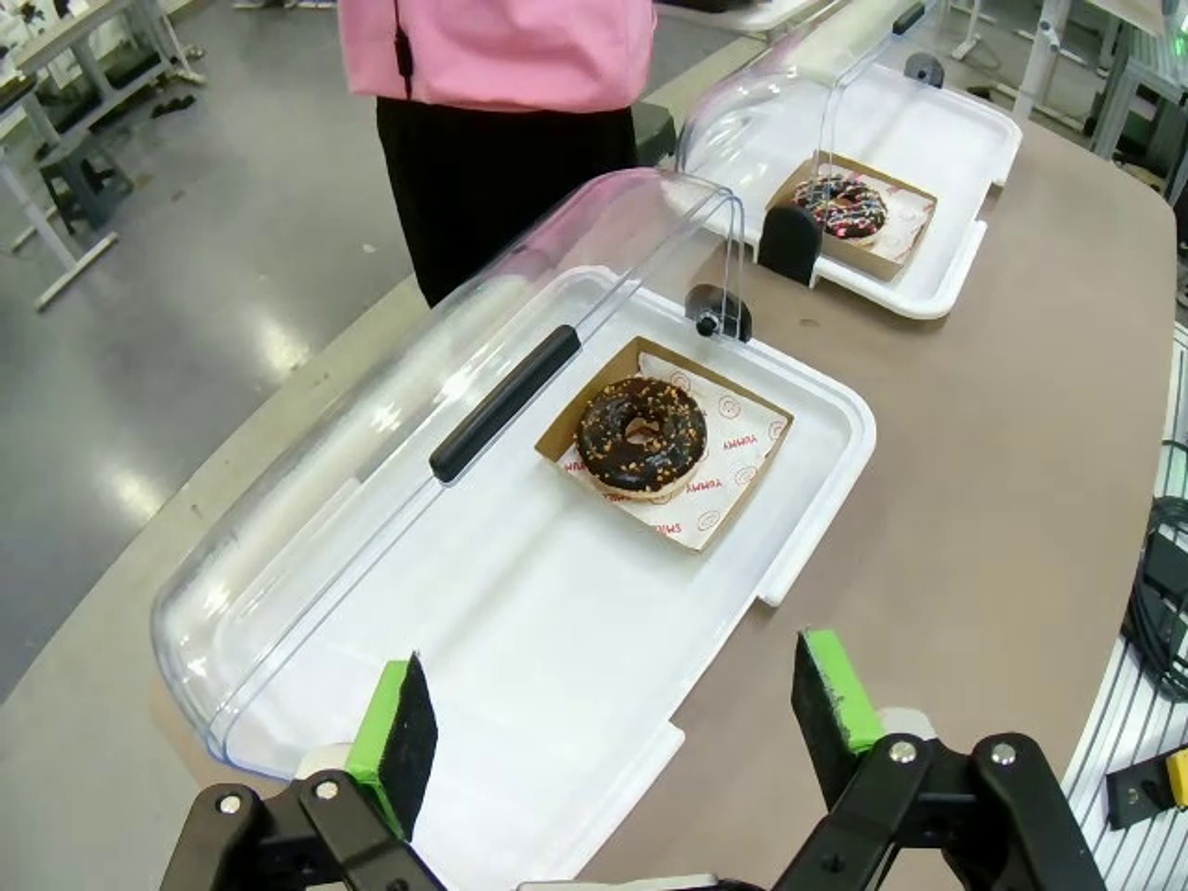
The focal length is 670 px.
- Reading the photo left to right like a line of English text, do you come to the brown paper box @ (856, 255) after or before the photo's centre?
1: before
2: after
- 2
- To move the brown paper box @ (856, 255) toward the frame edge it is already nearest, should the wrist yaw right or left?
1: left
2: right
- 1
